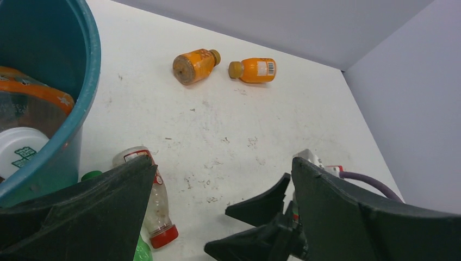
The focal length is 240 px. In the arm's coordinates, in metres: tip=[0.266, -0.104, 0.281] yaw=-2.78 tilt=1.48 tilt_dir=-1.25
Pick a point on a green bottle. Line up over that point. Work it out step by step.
Green bottle: at (143, 249)
Spot straight below the gripper: (141, 232)
Error right in the image ≈ -0.001 m
Error up in the image ≈ -0.029 m
Image right, in the arm's axes = (cos(yaw), sin(yaw)) = (cos(-2.78), sin(-2.78)) = (-0.935, -0.354)
Image up, in the arm's axes = (-sin(yaw), cos(yaw)) = (0.354, -0.935)
Move = error right × image right + error up × image up = -0.001 × (-0.935, -0.354) + (-0.029) × (0.354, -0.935) = (-0.009, 0.027) m
New position = tip + move = (0.266, -0.104) + (-0.009, 0.027) = (0.257, -0.077) m
Distance to move = √((-0.009)² + 0.027²) = 0.028 m
Lined up to begin with (within 0.02 m)? 0.028 ≥ 0.02, so no
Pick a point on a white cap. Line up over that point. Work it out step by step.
White cap: at (23, 141)
Spot straight below the gripper: (141, 232)
Error right in the image ≈ -0.110 m
Error up in the image ≈ -0.001 m
Image right, in the arm's axes = (cos(yaw), sin(yaw)) = (cos(-2.78), sin(-2.78)) = (-0.935, -0.354)
Image up, in the arm's axes = (-sin(yaw), cos(yaw)) = (0.354, -0.935)
Move = error right × image right + error up × image up = -0.110 × (-0.935, -0.354) + (-0.001) × (0.354, -0.935) = (0.102, 0.040) m
New position = tip + move = (0.266, -0.104) + (0.102, 0.040) = (0.368, -0.064) m
Distance to move = √(0.102² + 0.040²) = 0.110 m
Lined up to begin with (within 0.02 m)? 0.110 ≥ 0.02, so no
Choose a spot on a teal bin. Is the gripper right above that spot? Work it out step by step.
Teal bin: at (50, 43)
Spot straight below the gripper: (141, 232)
Error right in the image ≈ -0.138 m
Error up in the image ≈ 0.105 m
Image right, in the arm's axes = (cos(yaw), sin(yaw)) = (cos(-2.78), sin(-2.78)) = (-0.935, -0.354)
Image up, in the arm's axes = (-sin(yaw), cos(yaw)) = (0.354, -0.935)
Move = error right × image right + error up × image up = -0.138 × (-0.935, -0.354) + 0.105 × (0.354, -0.935) = (0.166, -0.049) m
New position = tip + move = (0.266, -0.104) + (0.166, -0.049) = (0.432, -0.153) m
Distance to move = √(0.166² + (-0.049)²) = 0.173 m
Lined up (within 0.02 m)? 0.173 ≥ 0.02, so no
